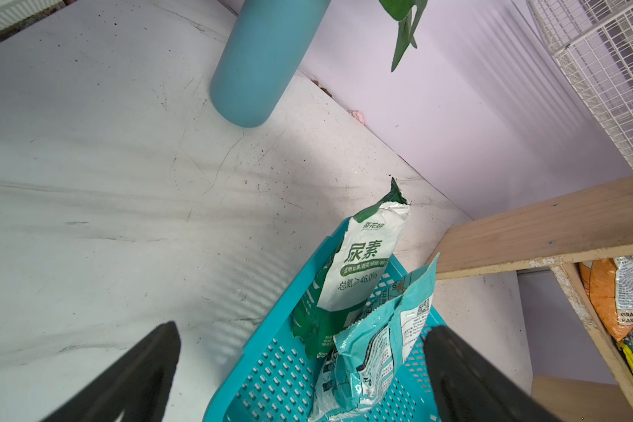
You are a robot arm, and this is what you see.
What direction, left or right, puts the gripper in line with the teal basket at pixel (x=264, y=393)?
left
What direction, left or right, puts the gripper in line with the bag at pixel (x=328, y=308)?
right
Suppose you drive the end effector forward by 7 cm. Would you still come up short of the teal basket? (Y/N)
Y
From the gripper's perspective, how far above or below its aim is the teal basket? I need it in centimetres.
down: 23.4 cm
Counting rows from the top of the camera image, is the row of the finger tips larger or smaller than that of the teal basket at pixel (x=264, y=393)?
smaller
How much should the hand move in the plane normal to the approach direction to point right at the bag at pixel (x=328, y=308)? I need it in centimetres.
right: 2.3 cm, down: 12.9 cm
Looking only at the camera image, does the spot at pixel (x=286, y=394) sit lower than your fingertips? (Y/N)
Y
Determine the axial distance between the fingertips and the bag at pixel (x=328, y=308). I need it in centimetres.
12.2 cm
